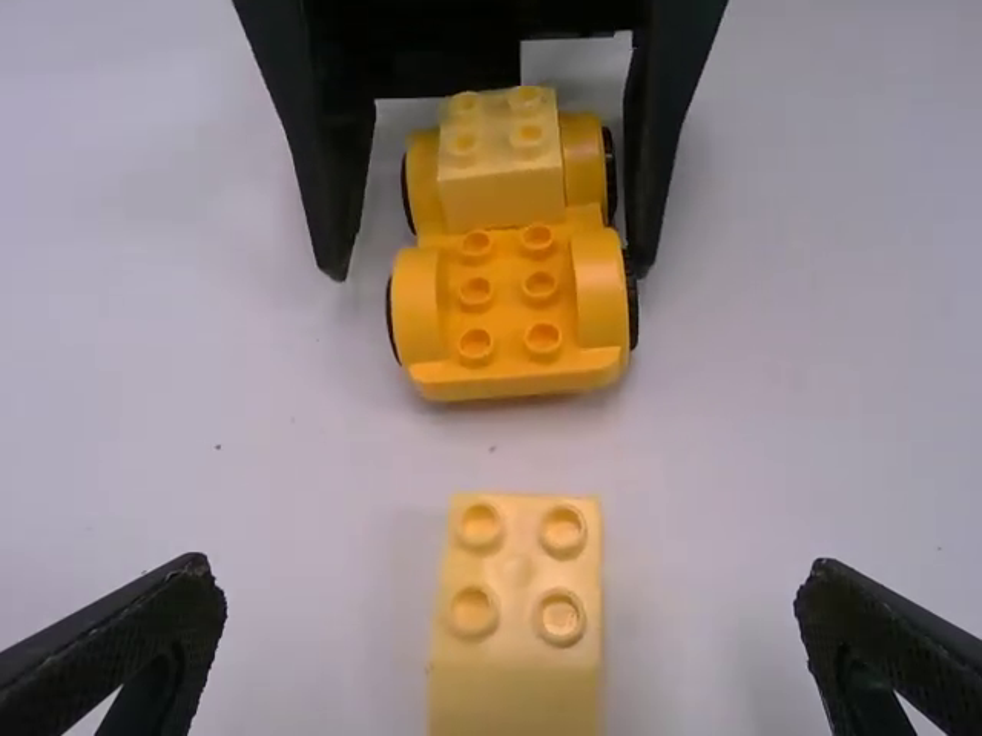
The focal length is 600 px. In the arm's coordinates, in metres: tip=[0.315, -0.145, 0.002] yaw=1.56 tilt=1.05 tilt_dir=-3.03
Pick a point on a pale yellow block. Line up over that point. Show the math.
Pale yellow block: pixel (502, 161)
Going straight down, the gripper lands at: (529, 616)
Error right in the picture ≈ 0.000 m
Error up in the picture ≈ 0.104 m
Picture right, in the arm's axes = (cos(yaw), sin(yaw)) = (cos(1.56), sin(1.56)) = (0.011, 1.000)
Picture up, in the arm's axes = (-sin(yaw), cos(yaw)) = (-1.000, 0.011)
Move = error right × picture right + error up × picture up = 0.000 × (0.011, 1.000) + 0.104 × (-1.000, 0.011) = (-0.104, 0.001) m
New position = tip + move = (0.315, -0.145) + (-0.104, 0.001) = (0.211, -0.144) m
Distance to move = √((-0.104)² + 0.001²) = 0.104 m
Lined up already (within 0.02 m)? 0.104 ≥ 0.02, so no
